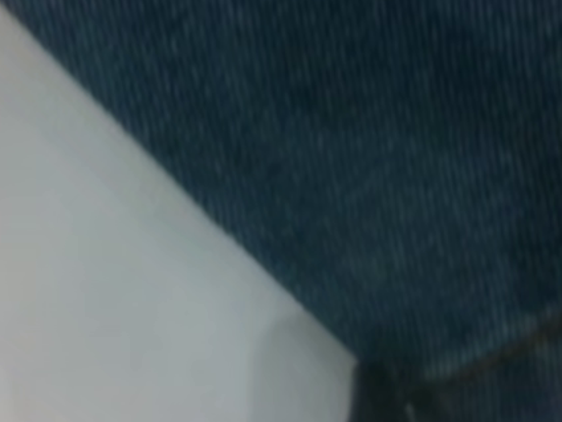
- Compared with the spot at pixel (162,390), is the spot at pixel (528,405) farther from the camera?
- No.
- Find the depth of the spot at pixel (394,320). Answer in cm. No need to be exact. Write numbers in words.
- Twelve centimetres.
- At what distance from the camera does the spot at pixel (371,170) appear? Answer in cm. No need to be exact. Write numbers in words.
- Eleven centimetres.
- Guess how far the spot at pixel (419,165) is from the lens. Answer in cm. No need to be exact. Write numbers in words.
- Eleven centimetres.
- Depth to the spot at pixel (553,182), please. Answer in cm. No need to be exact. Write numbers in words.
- Eleven centimetres.
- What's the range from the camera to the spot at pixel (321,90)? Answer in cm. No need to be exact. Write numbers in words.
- Eleven centimetres.
